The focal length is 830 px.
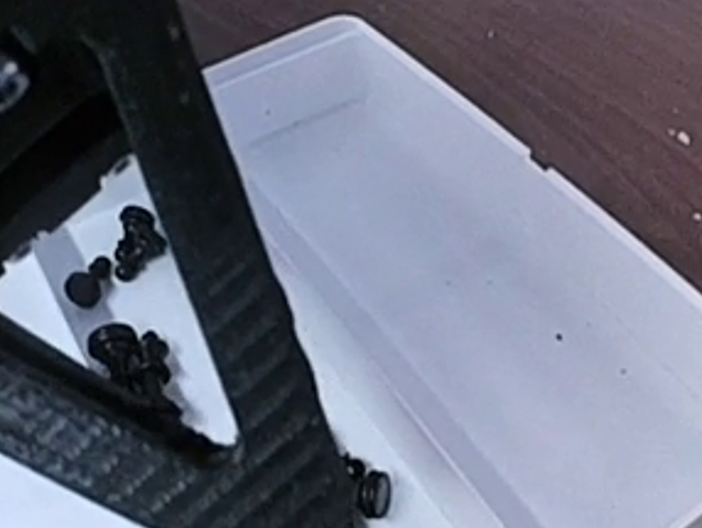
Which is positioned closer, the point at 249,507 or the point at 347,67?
the point at 249,507

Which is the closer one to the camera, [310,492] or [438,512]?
[310,492]

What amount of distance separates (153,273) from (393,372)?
11.1cm

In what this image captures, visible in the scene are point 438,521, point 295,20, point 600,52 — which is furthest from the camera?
point 295,20

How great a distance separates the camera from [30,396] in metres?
0.084

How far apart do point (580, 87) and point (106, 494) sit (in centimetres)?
37.8

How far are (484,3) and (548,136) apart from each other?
0.131 metres

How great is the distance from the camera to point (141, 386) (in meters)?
0.287

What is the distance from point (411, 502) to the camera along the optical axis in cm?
26.2

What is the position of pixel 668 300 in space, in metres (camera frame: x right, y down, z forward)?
(0.110, 0.012, 0.274)

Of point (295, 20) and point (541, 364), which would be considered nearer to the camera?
point (541, 364)

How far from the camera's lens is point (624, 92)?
1.346 feet

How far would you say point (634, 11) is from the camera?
1.534 ft

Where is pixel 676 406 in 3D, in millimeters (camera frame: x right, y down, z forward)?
(116, 49, 278)

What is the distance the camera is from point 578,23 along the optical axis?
45.8 centimetres

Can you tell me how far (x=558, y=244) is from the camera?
320mm

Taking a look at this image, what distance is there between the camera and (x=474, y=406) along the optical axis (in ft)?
0.938

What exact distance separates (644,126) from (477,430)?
0.196 m

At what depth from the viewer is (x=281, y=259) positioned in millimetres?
340

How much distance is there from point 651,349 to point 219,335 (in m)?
0.241

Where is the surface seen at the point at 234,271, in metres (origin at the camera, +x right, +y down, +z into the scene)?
(-0.012, 0.001, 0.089)

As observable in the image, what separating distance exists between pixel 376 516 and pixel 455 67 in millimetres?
260

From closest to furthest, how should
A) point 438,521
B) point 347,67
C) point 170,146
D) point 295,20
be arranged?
point 170,146
point 438,521
point 347,67
point 295,20
